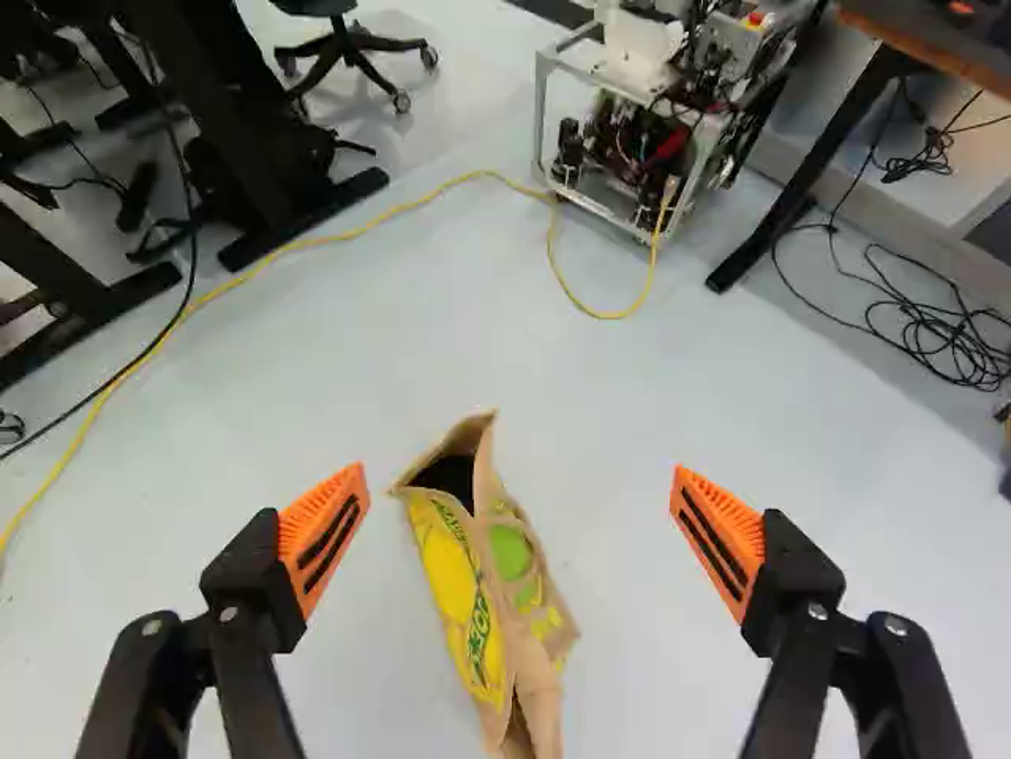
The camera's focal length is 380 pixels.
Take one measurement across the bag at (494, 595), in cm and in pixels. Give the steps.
Physical span: about 21.0 cm
Edge pixels: (441, 616), (548, 575)
Apparent span = sqrt((548 - 441)^2 + (616 - 575)^2) = 115 px
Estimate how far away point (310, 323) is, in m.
1.030
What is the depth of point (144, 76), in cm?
142.4
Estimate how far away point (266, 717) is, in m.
0.081
